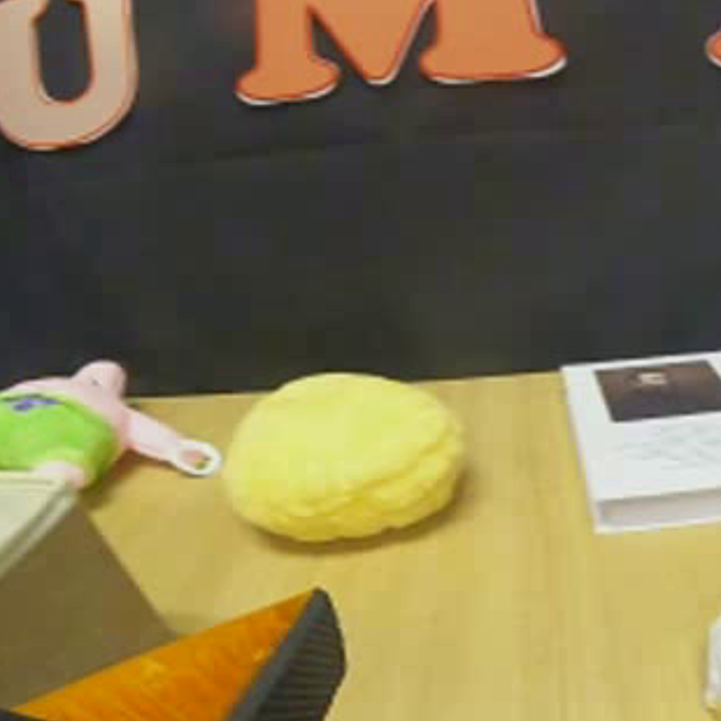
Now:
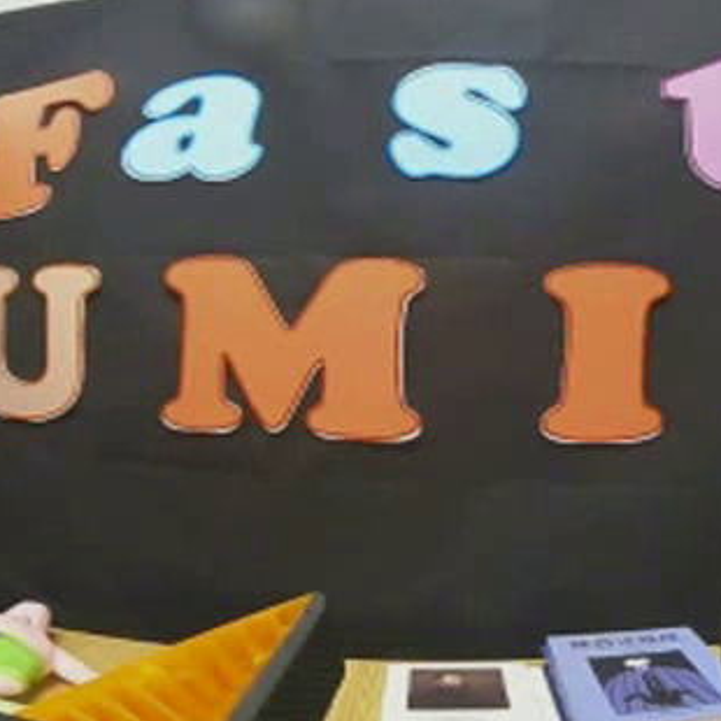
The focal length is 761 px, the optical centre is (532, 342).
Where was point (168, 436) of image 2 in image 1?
[249, 115]
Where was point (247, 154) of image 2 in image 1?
out of view
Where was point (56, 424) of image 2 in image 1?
[112, 139]
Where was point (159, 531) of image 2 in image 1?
[254, 235]
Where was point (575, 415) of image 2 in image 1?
out of view
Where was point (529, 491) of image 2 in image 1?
[702, 132]
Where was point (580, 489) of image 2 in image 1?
out of view
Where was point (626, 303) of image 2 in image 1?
out of view
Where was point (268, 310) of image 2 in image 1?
out of view
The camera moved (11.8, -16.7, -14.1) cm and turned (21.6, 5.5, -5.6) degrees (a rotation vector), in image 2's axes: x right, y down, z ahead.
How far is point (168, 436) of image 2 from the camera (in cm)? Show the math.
In image 1: (249, 115)
Lens distortion: too large to triangulate
Estimated depth ≈ 95.8 cm
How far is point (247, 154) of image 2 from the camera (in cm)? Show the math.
In image 1: out of view, so can't triangulate
Estimated depth ≈ 102.1 cm
